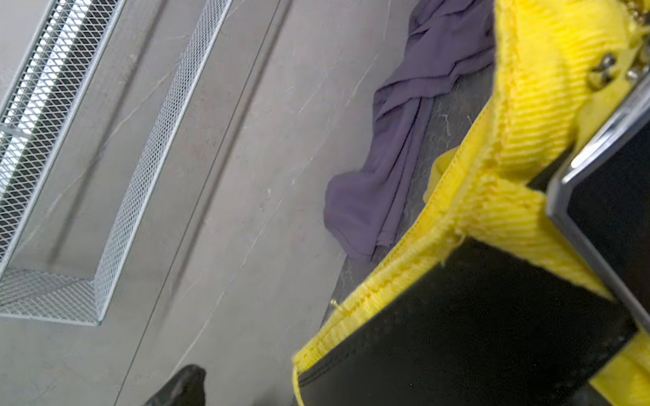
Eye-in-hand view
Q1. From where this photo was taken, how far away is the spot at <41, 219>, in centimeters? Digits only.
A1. 48.7

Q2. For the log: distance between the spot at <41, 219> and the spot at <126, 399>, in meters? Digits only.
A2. 0.231

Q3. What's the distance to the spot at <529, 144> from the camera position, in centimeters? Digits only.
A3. 6.2

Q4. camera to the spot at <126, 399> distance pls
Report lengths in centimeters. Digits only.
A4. 56.0

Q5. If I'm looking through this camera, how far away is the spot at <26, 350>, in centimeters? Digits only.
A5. 50.8

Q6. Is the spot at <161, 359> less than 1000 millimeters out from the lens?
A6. yes

